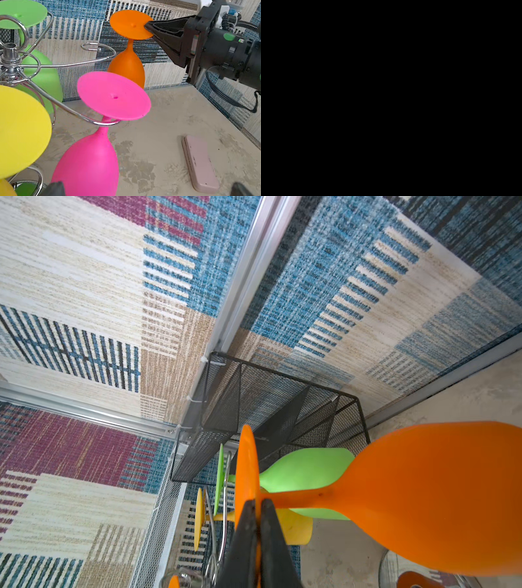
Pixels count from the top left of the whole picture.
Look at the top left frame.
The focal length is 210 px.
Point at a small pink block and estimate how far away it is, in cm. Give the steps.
Location: (200, 165)
Edge pixels: (187, 167), (210, 160)
Size in pixels = sqrt((210 - 187)^2 + (167 - 160)^2) = 24 px
True size ≈ 7.1 cm
Distance from the camera = focal length * true size / size in pixels = 210 * 7.1 / 24 = 62.1 cm
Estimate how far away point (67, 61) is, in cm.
60.5
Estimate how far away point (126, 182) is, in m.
0.508
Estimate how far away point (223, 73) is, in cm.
28.4
